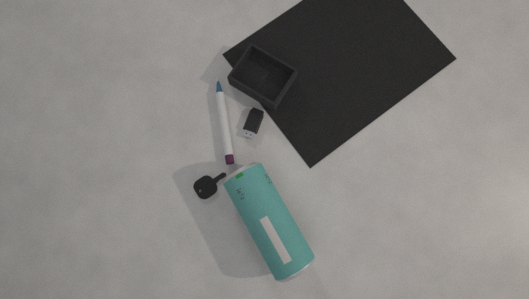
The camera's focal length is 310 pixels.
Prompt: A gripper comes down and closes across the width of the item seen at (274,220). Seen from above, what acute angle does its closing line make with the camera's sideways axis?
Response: Approximately 31 degrees

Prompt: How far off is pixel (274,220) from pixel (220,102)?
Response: Approximately 6.7in

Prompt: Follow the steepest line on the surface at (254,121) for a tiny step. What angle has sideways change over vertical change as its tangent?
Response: Approximately 90 degrees

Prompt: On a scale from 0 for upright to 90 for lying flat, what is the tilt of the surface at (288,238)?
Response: Approximately 68 degrees

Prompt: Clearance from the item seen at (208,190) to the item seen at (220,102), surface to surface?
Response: Approximately 0.4in

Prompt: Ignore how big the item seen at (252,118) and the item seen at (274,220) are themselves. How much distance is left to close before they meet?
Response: Approximately 1.4in

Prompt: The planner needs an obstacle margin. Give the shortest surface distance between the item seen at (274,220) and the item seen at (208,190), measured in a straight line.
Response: Approximately 0.4in

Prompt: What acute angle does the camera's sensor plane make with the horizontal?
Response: Approximately 10 degrees

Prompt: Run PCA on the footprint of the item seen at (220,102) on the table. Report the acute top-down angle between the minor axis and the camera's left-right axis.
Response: Approximately 10 degrees

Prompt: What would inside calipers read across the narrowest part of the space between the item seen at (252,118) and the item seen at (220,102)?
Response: Approximately 0.6in

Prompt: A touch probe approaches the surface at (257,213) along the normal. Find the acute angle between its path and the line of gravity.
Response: Approximately 15 degrees

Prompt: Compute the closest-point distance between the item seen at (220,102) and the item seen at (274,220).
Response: Approximately 0.6in

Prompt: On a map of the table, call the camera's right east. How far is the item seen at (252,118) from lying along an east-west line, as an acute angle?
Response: Approximately 70 degrees

